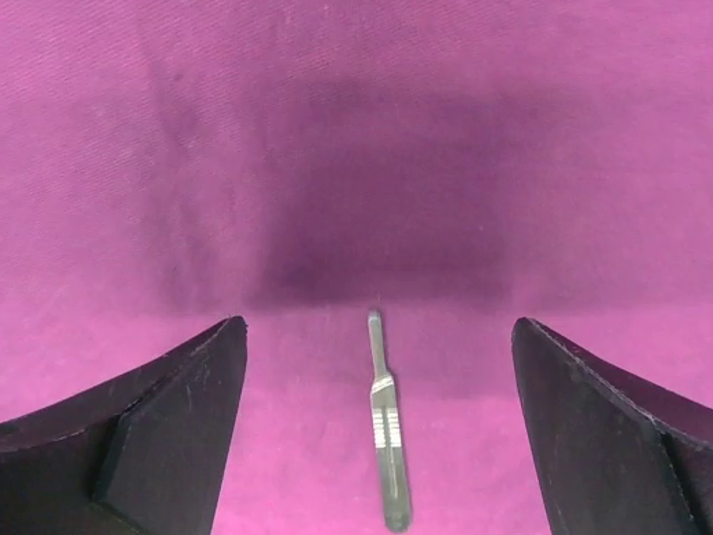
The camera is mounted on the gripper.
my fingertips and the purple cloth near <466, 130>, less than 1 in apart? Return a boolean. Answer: false
